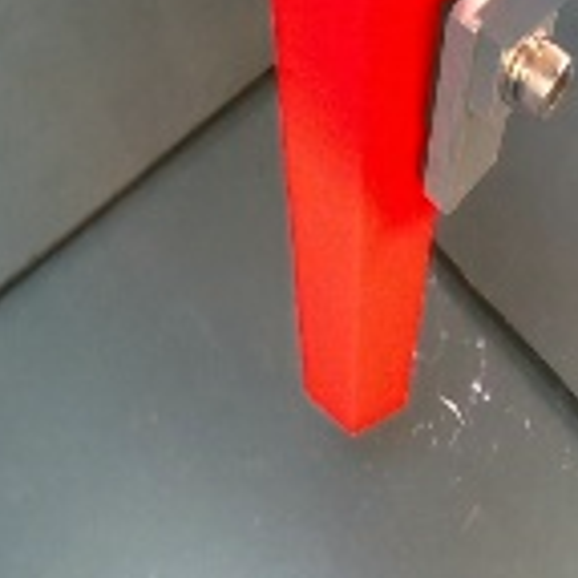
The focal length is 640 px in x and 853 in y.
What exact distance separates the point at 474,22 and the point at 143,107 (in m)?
0.248

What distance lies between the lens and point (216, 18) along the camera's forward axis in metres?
0.344

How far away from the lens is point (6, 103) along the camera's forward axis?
0.302 meters

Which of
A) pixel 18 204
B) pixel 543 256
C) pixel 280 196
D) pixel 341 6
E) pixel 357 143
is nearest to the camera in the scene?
pixel 341 6

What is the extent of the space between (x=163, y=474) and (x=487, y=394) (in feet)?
0.483

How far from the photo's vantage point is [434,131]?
0.447 ft

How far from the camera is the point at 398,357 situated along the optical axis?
0.204m

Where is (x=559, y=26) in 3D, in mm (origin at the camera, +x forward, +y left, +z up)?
(274, -124, 90)

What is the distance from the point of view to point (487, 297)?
29.6 cm

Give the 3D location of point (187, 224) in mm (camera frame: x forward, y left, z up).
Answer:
(333, 52, 26)

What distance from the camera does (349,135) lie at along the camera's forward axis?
0.467ft

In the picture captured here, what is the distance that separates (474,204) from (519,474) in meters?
0.095

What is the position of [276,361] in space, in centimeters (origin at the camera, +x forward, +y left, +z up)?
(30.1, 0.5, -2.5)

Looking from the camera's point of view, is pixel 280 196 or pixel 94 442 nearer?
pixel 94 442

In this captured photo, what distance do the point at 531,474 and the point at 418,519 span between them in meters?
0.053

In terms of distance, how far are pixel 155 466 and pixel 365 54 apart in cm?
19.8

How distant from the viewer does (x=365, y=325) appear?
18.2 centimetres

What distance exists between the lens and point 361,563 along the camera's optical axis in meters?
0.265

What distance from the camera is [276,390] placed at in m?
0.296

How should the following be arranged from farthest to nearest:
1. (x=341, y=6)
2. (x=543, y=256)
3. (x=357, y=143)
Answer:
1. (x=543, y=256)
2. (x=357, y=143)
3. (x=341, y=6)

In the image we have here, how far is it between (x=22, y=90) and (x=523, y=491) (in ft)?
0.877

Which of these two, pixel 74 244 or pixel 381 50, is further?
pixel 74 244

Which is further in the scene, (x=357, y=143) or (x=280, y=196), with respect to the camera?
(x=280, y=196)
